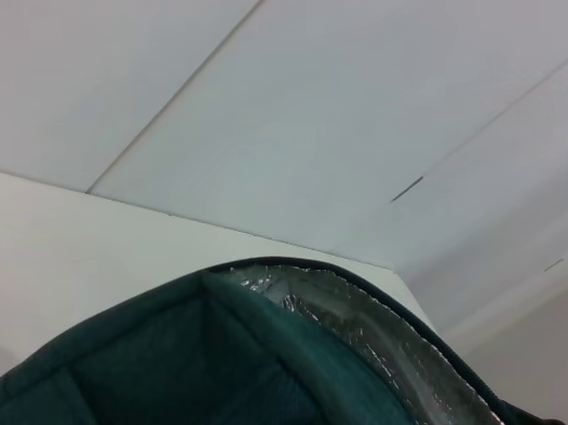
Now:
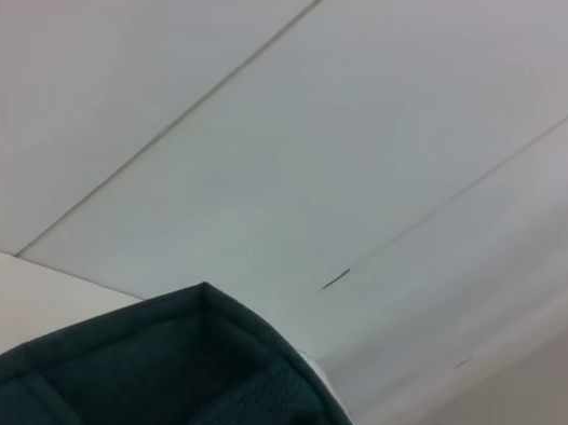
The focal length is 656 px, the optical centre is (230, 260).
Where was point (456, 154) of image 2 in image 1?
[525, 47]
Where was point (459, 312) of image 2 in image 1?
[545, 213]
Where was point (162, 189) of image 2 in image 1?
[216, 115]
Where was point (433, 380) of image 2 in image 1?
[522, 284]
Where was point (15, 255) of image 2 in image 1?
[86, 191]
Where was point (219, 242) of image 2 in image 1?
[280, 162]
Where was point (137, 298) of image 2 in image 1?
[206, 223]
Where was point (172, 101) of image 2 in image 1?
[215, 26]
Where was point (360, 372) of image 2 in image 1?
[441, 281]
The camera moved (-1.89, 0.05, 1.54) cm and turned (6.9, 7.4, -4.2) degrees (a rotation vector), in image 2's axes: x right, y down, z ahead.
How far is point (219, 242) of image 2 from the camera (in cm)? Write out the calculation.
Same point in image 1: (280, 162)
Lens distortion: small
Corrected for the turn = (280, 162) rotated by (-6.9, -7.4, 4.2) degrees = (199, 243)
Parallax in x = 199 − 219 = -20 px
Pixels from centre = 199 − 230 = -31 px
Depth = (focal length × move right − pixels from centre × move ahead) ÷ parallax = (656 × (-1.89) − (-31) × 1.54) ÷ (-20) = (-1239.84 − (-47.74)) ÷ (-20) = -1192.1 ÷ (-20) = 59.6 cm
